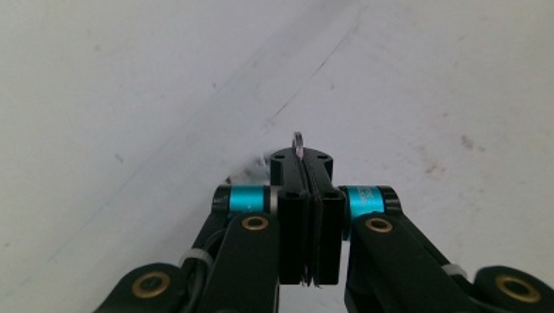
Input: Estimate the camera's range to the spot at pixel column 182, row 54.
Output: 17.9 centimeters
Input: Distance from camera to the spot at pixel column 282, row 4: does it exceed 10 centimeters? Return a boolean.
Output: True
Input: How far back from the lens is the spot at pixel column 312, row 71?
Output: 18.9 centimeters
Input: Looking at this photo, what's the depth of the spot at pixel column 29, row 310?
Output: 12.2 centimeters
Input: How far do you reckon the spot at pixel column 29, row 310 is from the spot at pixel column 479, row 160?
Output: 24.0 centimeters
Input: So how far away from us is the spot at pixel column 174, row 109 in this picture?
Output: 16.5 centimeters
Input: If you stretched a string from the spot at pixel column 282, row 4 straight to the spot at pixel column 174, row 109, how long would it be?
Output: 10.4 centimeters
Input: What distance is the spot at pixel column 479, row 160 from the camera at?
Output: 18.5 centimeters
